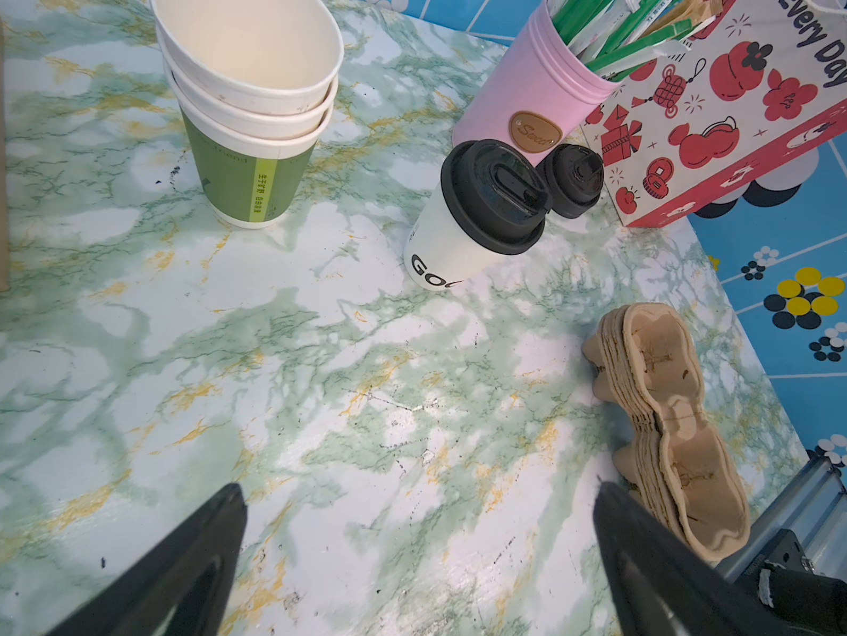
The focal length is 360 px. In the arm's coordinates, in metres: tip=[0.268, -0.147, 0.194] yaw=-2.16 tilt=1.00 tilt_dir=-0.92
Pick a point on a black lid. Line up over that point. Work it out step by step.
Black lid: at (493, 187)
Going straight down, the gripper lands at: (292, 492)
Gap right in the image ~ 0.089 m
Gap up in the image ~ 0.178 m
Image right, in the arm's axes = (cos(yaw), sin(yaw)) = (cos(-2.16), sin(-2.16)) = (-0.556, -0.831)
Image up, in the arm's axes = (-sin(yaw), cos(yaw)) = (0.831, -0.556)
Move = gap right * image right + gap up * image up = 0.089 * (-0.556, -0.831) + 0.178 * (0.831, -0.556) = (0.098, -0.173) m
Goal = tip + move = (0.268, -0.147) + (0.098, -0.173) = (0.366, -0.320) m
Distance to move = sqrt(0.098**2 + (-0.173)**2) = 0.199 m
Lined up before the move (within 0.02 m)? 0.199 >= 0.02, so no
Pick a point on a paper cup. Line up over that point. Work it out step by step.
Paper cup: at (259, 51)
Going straight down, the gripper lands at: (292, 492)
Gap right in the image ~ -0.072 m
Gap up in the image ~ 0.236 m
Image right, in the arm's axes = (cos(yaw), sin(yaw)) = (cos(-2.16), sin(-2.16)) = (-0.556, -0.831)
Image up, in the arm's axes = (-sin(yaw), cos(yaw)) = (0.831, -0.556)
Move = gap right * image right + gap up * image up = -0.072 * (-0.556, -0.831) + 0.236 * (0.831, -0.556) = (0.236, -0.071) m
Goal = tip + move = (0.268, -0.147) + (0.236, -0.071) = (0.504, -0.218) m
Distance to move = sqrt(0.236**2 + (-0.071)**2) = 0.246 m
Lined up before the move (within 0.02 m)? 0.246 >= 0.02, so no
